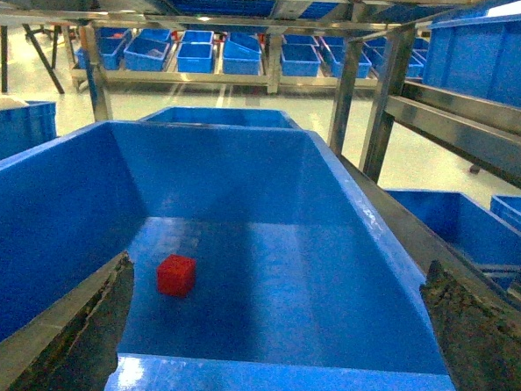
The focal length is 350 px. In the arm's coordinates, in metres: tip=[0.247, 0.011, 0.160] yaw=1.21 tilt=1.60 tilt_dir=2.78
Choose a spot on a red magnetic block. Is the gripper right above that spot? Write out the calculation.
Red magnetic block: at (176, 270)
Spot straight below the gripper: (269, 390)
Offset right in the image ≈ -0.094 m
Offset up in the image ≈ 0.241 m
Image right, in the arm's axes = (cos(yaw), sin(yaw)) = (cos(1.21), sin(1.21)) = (0.353, 0.936)
Image up, in the arm's axes = (-sin(yaw), cos(yaw)) = (-0.936, 0.353)
Move = offset right × image right + offset up × image up = -0.094 × (0.353, 0.936) + 0.241 × (-0.936, 0.353) = (-0.259, -0.003) m
New position = tip + move = (0.247, 0.011) + (-0.259, -0.003) = (-0.012, 0.008) m
Length of the move = √((-0.259)² + (-0.003)²) = 0.259 m
Lined up (within 0.02 m)? 0.259 ≥ 0.02, so no
